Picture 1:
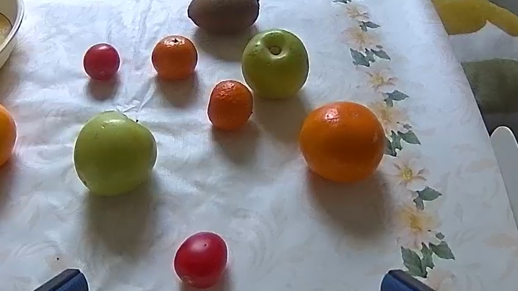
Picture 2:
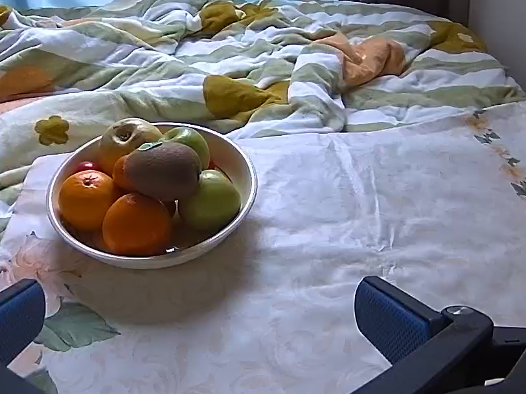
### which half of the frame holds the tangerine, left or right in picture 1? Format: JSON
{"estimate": "right"}

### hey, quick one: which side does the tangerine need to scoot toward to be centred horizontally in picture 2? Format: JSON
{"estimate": "right"}

